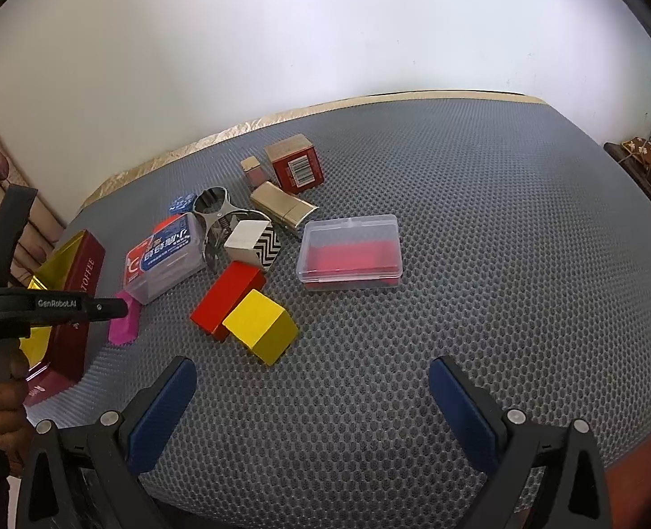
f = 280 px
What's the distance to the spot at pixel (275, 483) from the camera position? 11.2 centimetres
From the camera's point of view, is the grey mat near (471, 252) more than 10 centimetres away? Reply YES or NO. YES
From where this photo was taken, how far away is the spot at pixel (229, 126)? 49.5 centimetres
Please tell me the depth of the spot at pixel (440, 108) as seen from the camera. 29.6 centimetres
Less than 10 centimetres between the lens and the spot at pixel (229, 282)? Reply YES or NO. NO
